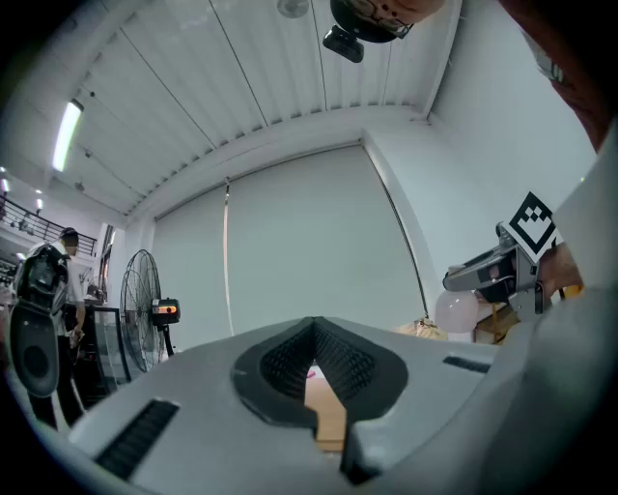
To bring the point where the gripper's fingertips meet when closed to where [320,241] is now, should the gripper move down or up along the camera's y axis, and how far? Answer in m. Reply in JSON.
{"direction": "up", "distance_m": 0.094}

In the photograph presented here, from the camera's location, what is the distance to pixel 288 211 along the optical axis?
142.4cm

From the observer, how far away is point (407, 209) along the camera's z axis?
3.604 feet

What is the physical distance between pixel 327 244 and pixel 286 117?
1564mm

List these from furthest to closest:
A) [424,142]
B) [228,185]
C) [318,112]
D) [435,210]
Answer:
[228,185] → [318,112] → [424,142] → [435,210]

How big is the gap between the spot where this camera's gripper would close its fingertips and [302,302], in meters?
1.15

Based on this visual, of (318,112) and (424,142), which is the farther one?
(318,112)

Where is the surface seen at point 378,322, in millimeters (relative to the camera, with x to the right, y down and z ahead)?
(547, 620, 1035)

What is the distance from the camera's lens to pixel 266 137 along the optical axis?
142.9 cm

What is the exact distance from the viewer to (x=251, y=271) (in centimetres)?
132.4

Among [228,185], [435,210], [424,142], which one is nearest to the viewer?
[435,210]

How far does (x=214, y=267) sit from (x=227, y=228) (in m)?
0.45

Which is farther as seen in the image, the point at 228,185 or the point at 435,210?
the point at 228,185

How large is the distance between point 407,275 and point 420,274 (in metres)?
0.13

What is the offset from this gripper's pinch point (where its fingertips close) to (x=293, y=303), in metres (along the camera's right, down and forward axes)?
(-0.155, 0.435, 1.077)

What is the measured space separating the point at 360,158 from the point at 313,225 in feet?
3.24

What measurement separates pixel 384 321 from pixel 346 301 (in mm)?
365

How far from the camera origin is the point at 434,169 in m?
1.07

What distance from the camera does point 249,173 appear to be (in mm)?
1671

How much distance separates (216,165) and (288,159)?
0.93 m

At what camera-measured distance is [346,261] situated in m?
1.21

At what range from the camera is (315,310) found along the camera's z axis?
1140mm

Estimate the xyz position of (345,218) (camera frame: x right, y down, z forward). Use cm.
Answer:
(32.1, -24.7, 130.5)

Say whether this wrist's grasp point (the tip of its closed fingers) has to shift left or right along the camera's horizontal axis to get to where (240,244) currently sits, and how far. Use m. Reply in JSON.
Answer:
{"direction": "left", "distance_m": 0.726}

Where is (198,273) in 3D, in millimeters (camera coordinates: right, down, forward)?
(-1295, 317, 1430)

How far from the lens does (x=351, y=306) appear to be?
110.4 centimetres
